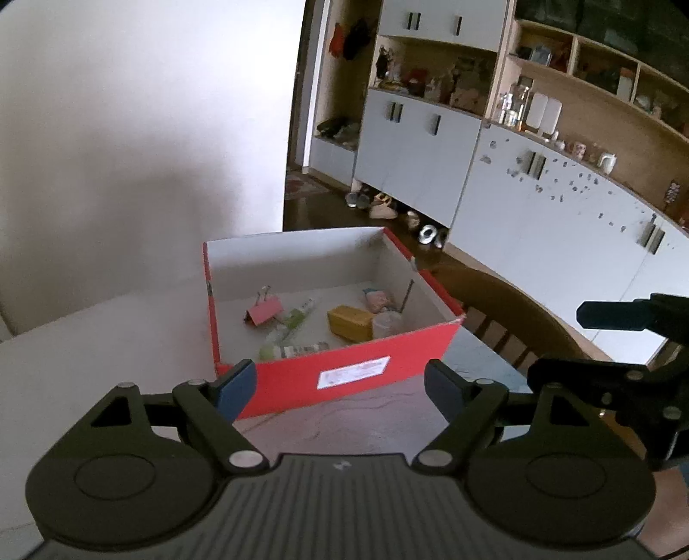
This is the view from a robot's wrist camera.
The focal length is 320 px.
### Could you estimate how far point (515, 182) is from the camera (cm)?
157.8

### From where the camera sits, does point (79, 188) lie nearer than point (159, 203)?
yes

### How far is point (162, 165) from point (241, 88) (cm)?
37.0

